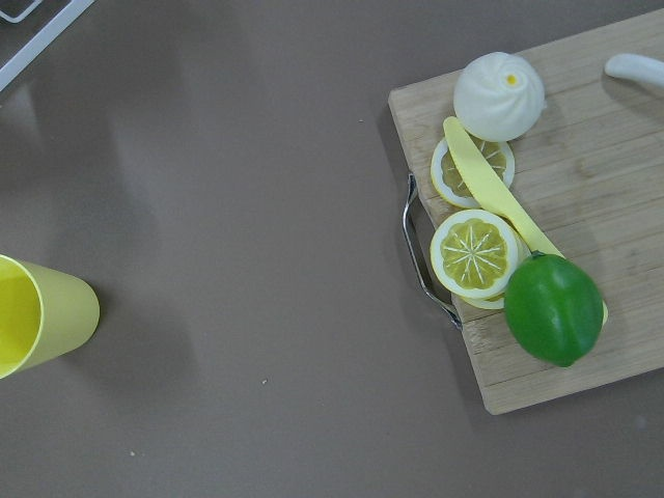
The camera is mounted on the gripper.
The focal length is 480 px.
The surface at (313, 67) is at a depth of 37 centimeters.
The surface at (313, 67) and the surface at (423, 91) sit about 9 centimeters from each other.
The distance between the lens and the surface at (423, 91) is 35 centimeters.
